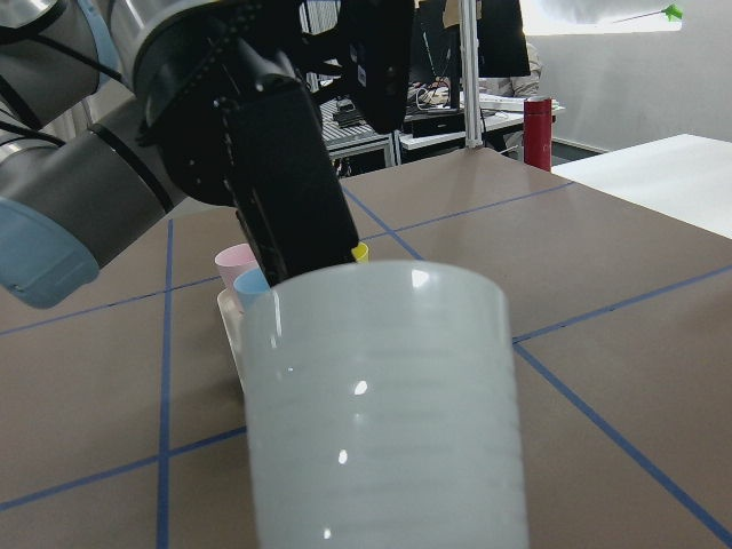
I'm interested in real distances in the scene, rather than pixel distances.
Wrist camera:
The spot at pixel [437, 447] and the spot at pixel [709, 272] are 68.5cm apart.
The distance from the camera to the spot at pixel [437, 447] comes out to 15.5cm.
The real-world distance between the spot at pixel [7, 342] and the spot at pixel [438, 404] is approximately 86.2cm.
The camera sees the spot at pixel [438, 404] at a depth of 15.7cm.
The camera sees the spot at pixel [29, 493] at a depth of 51.3cm.
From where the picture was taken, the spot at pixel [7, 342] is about 80.2cm away.
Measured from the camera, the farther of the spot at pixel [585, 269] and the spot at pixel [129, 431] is the spot at pixel [585, 269].
